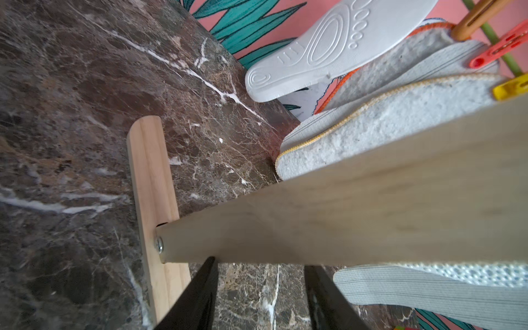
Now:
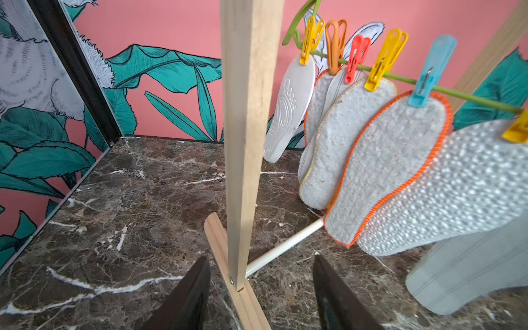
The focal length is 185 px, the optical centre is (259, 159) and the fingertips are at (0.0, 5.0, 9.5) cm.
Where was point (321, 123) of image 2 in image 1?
[382, 95]
